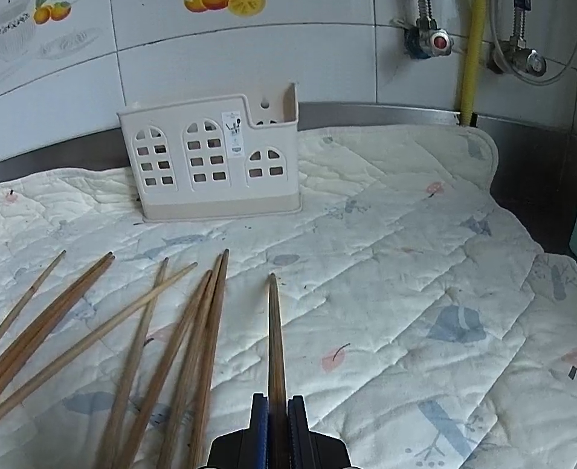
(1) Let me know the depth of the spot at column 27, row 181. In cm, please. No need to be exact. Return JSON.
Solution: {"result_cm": 46}
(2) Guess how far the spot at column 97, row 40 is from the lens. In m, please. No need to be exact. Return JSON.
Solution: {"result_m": 0.41}
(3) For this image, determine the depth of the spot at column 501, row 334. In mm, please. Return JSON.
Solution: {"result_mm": 232}
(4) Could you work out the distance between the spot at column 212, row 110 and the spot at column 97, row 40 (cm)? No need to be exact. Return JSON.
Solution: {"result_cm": 24}
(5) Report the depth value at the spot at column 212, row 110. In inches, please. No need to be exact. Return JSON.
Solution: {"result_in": 14}
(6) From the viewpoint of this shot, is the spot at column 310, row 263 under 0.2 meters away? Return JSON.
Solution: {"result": false}
